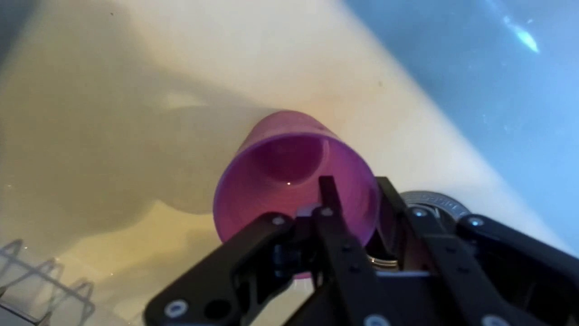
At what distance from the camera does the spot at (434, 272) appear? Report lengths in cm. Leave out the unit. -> 9.1
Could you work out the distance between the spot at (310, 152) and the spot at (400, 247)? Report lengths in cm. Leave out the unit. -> 10.5
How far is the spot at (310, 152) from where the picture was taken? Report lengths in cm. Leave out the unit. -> 22.3
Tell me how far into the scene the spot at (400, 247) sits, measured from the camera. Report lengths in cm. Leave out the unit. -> 13.1
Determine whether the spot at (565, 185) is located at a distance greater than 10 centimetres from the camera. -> yes
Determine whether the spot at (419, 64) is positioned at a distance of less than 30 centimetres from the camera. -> yes
